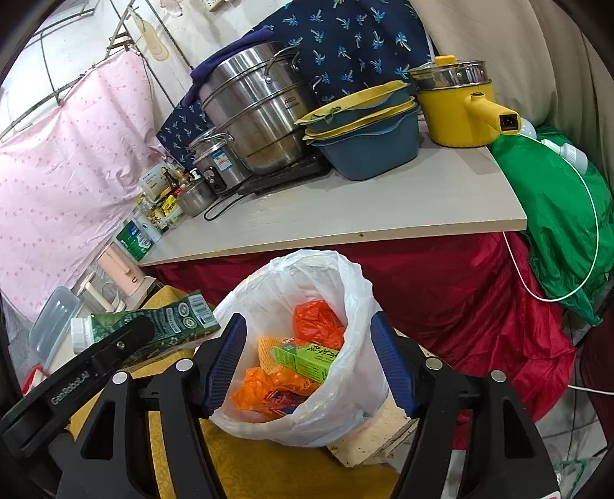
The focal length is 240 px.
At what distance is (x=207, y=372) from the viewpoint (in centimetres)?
7.6

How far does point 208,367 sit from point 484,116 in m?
0.417

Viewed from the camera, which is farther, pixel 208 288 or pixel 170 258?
pixel 208 288

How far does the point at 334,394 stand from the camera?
166 millimetres

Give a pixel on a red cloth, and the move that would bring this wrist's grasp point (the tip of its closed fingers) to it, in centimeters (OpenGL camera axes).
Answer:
[460, 291], offset (33.7, -3.9, -32.0)

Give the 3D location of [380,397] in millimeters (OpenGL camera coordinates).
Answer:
(87, -169, -244)

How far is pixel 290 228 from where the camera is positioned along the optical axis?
0.397 metres

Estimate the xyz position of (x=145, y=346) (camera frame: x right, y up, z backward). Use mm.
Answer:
(-113, -61, -128)

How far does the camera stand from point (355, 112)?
306 millimetres

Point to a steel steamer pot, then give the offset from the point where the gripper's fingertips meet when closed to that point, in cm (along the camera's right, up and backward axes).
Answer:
[253,107], offset (-12.4, 36.9, -31.1)

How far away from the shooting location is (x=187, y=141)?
1.060 metres

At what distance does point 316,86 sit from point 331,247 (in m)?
0.685

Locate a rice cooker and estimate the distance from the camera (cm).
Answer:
(218, 161), 73.7 cm

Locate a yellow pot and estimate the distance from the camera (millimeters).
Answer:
[460, 107], 282 millimeters

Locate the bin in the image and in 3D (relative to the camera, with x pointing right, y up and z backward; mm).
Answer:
(345,291), at (37, -35, -241)

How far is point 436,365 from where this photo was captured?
0.235ft

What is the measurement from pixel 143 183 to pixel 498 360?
5.518 feet

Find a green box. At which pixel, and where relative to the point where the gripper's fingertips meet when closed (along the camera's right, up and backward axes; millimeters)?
(307, 361), offset (-3, -103, -173)

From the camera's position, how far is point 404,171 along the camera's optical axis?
36.9cm

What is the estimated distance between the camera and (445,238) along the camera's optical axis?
362 mm

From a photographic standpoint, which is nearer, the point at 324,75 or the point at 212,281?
the point at 324,75

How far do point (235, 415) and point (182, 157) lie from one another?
140.1 cm
